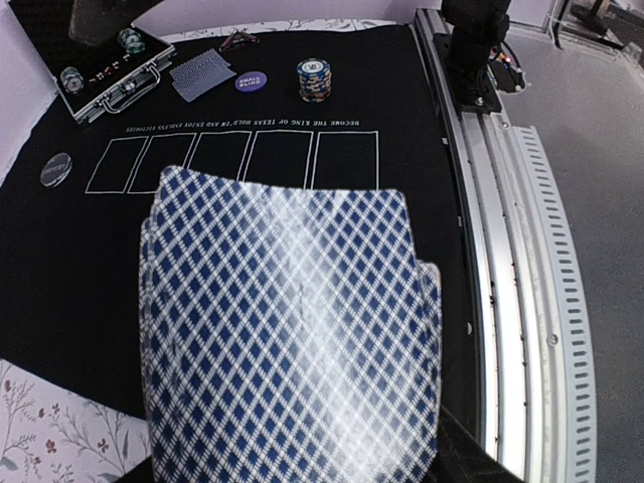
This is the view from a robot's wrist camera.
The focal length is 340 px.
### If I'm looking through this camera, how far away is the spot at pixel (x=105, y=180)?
39.1 centimeters

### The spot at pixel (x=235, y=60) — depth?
48.8 centimeters

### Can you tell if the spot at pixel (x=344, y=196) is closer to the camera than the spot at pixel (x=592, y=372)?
Yes

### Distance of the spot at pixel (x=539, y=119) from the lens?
40.0 centimeters

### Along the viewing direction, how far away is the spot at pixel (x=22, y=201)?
39.2 centimeters

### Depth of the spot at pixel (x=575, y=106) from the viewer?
41.5 centimeters

